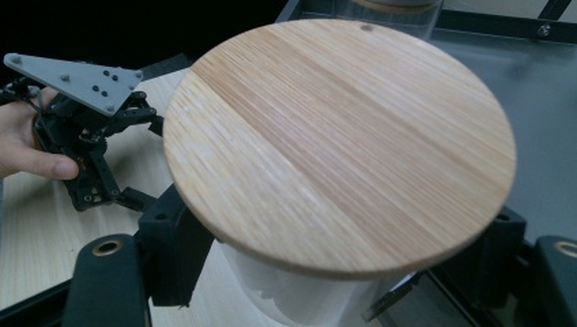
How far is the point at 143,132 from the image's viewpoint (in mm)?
371

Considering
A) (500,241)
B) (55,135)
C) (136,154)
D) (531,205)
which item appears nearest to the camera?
(500,241)

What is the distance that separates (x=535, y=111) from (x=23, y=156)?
381 mm

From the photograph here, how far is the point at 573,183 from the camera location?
0.552 feet

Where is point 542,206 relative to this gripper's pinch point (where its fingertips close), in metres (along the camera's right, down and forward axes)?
(0.128, 0.016, 0.045)

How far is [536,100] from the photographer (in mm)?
221

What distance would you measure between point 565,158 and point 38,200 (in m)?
0.45

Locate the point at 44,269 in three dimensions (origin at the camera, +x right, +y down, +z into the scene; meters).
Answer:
(-0.215, 0.093, 0.259)

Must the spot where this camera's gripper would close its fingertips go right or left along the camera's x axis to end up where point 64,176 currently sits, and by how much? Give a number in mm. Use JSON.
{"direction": "left", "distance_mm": 179}

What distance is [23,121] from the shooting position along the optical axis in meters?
0.24

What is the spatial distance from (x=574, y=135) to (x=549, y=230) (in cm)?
9.6

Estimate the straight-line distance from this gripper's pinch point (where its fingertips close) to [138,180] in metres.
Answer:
0.27

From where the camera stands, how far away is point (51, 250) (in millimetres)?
271

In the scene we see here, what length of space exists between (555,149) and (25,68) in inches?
13.44

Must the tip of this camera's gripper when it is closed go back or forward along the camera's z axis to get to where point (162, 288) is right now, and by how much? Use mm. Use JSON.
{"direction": "back", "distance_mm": 42}

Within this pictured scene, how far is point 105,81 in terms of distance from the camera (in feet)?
0.73

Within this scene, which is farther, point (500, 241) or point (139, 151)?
point (139, 151)

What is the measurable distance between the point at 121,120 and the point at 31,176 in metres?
0.14

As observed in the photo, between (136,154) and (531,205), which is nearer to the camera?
(531,205)

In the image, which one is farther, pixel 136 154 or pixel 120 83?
pixel 136 154

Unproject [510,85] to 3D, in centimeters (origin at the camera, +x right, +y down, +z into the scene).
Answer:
(17.7, -6.2, 23.4)

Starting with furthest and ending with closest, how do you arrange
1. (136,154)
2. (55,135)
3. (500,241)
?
(136,154)
(55,135)
(500,241)

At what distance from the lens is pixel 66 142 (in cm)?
23.4

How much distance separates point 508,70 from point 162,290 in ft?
0.98

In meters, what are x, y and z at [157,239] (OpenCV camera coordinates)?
(-0.030, 0.017, 0.067)

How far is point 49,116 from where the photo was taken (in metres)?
0.23

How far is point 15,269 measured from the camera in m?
0.26
